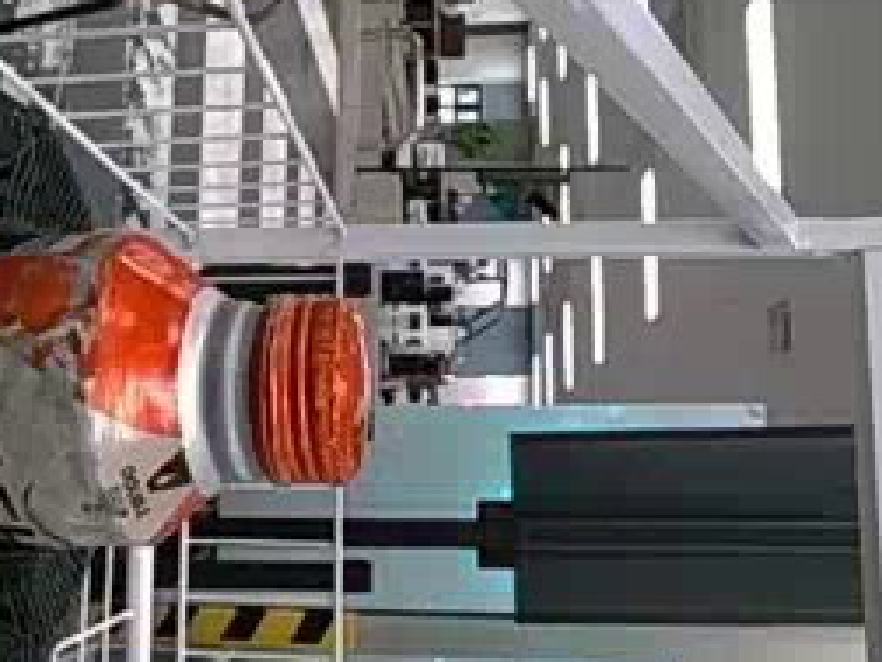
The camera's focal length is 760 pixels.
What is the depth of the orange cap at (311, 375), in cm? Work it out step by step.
Physical span ≈ 3.4 cm
Endpoints: (311, 299), (311, 481)
Apparent span = 481 - 299 = 182 px
Depth = focal length × physical span / apparent span = 760 × 3.4 / 182 = 14.2 cm
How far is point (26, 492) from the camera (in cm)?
13.2
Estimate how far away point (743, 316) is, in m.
4.223
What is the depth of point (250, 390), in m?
0.136
